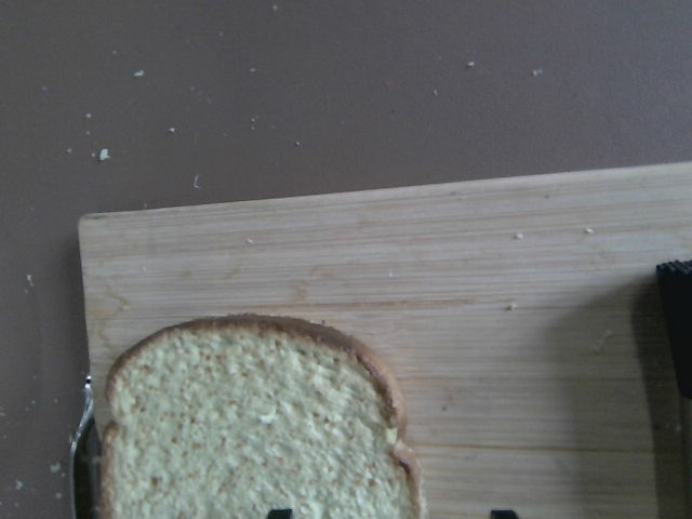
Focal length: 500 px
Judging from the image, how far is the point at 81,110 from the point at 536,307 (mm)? approx. 199 millimeters
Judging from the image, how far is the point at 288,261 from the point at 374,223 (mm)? approx. 34 millimeters
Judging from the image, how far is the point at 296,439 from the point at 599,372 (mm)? approx. 97 millimeters
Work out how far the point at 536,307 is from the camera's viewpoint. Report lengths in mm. approx. 159 millimeters
